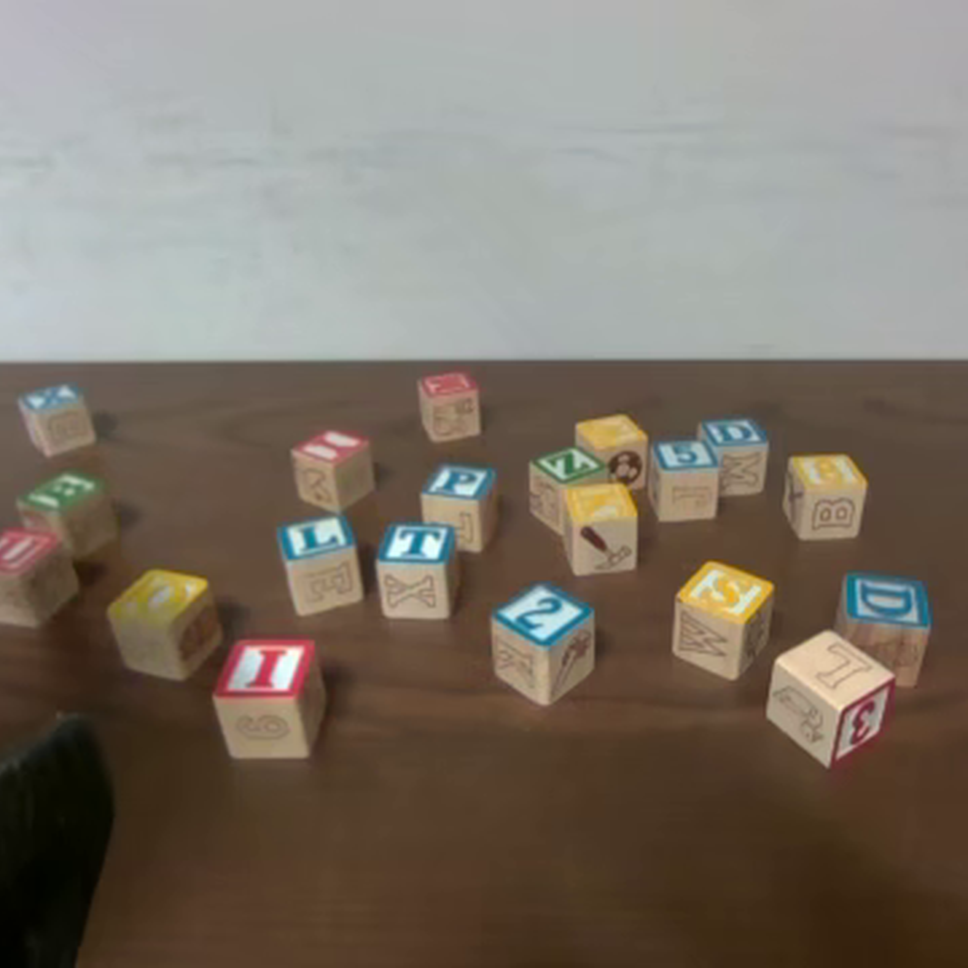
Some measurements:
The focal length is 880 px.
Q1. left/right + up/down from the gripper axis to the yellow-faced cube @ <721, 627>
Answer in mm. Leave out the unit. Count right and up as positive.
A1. [68, -122]

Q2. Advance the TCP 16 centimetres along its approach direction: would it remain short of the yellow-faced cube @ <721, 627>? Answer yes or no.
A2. Yes.

